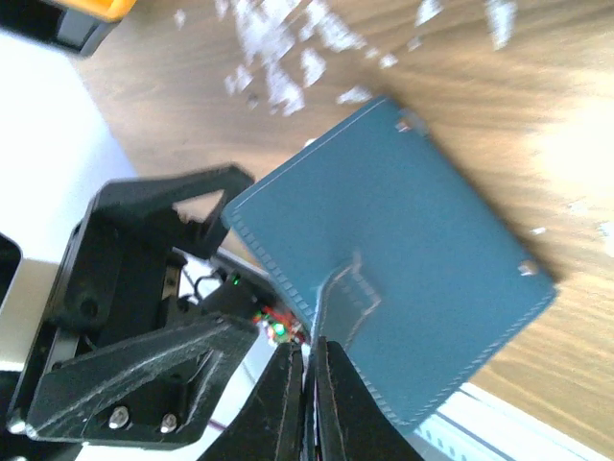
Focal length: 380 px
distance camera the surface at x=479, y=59 Roughly 12.2 centimeters from the viewpoint.
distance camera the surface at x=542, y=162 Roughly 12.7 centimeters from the viewpoint.
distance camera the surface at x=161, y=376 Roughly 15.3 centimeters from the viewpoint.
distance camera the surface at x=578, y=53 Roughly 10.2 centimeters from the viewpoint.
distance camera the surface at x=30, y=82 Roughly 49.8 centimeters from the viewpoint.
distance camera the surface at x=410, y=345 Roughly 13.1 centimeters from the viewpoint.
